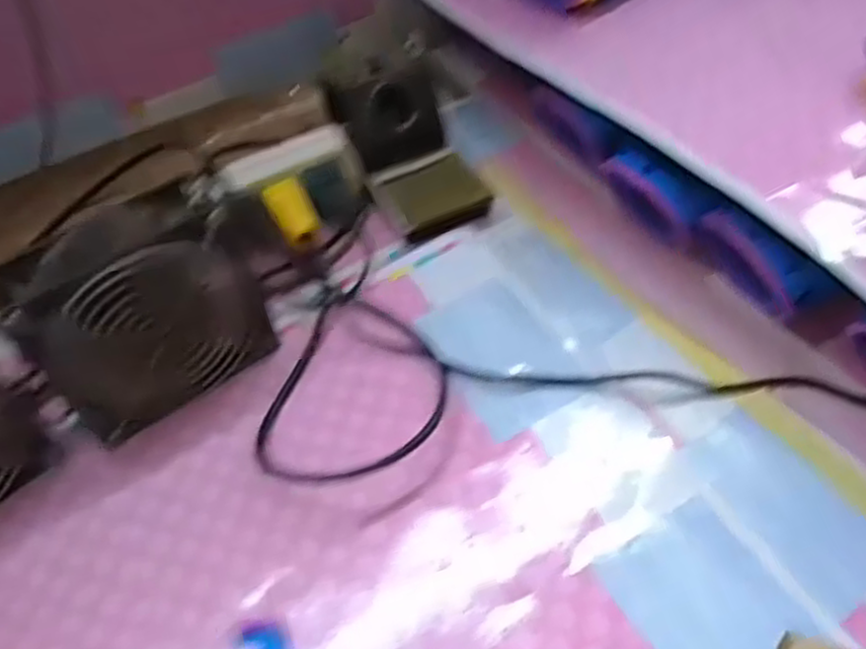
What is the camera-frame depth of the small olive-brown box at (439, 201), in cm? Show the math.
Edge pixels: (384, 216), (480, 176)
Real size across the line of sight ~ 7.6 cm
Size in pixels = sqrt((480 - 384)**2 + (216 - 176)**2) = 104 px
Focal length ~ 750 px
Depth = focal length * real size / size in pixels = 750 * 7.6 / 104 = 54.8 cm
